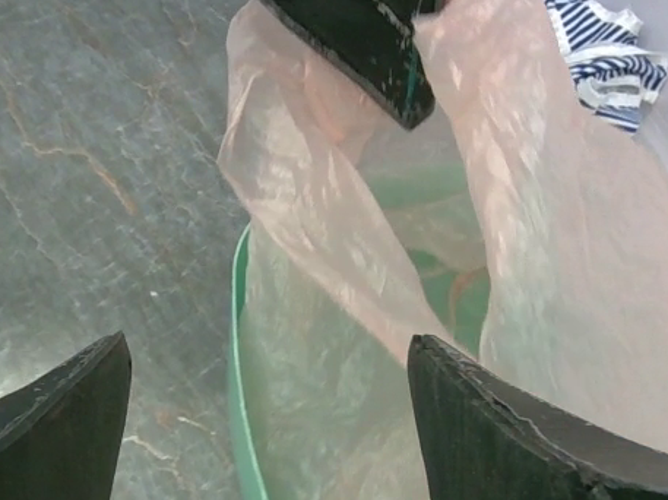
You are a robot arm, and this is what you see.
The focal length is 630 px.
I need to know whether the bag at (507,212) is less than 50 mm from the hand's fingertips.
no
